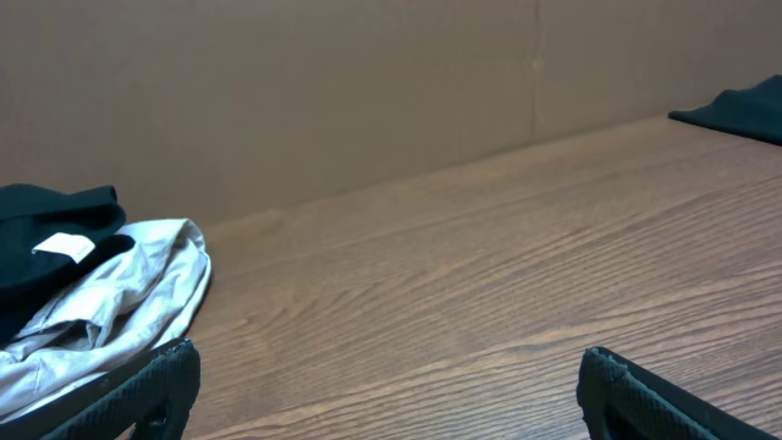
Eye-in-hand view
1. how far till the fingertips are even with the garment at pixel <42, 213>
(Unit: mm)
Estimated 267 mm.
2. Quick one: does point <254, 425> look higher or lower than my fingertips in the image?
In the image, point <254, 425> appears lower than the fingertips.
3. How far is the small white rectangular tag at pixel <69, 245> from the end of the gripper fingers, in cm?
About 35.1 cm.
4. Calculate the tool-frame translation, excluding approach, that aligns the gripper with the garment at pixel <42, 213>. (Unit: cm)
Shift 33.3 cm to the left and 8.6 cm down.
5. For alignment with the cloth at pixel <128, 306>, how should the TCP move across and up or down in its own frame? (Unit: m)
The in-plane displacement from the gripper axis to the cloth at pixel <128, 306> amounts to 0.238 m to the left and 0.153 m down.
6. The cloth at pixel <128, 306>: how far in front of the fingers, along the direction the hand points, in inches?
The cloth at pixel <128, 306> is 8.4 in ahead.
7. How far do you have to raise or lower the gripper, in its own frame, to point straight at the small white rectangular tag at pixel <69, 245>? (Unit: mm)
Go 88 mm down.
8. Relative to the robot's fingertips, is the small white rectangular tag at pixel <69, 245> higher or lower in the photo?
In the photo, the small white rectangular tag at pixel <69, 245> appears higher than the robot's fingertips.
